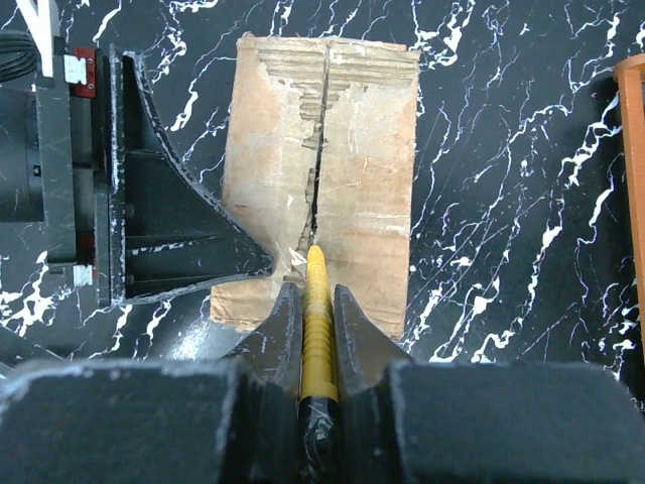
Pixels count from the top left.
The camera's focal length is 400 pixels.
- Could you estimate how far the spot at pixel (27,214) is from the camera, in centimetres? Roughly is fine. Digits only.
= 16
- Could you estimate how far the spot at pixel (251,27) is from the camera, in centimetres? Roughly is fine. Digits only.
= 46
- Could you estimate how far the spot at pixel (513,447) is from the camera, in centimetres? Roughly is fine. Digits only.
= 3
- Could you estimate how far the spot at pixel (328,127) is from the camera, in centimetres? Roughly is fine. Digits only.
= 22
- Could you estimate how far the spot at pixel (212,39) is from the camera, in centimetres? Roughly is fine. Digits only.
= 46
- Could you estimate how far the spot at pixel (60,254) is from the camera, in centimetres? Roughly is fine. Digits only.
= 15
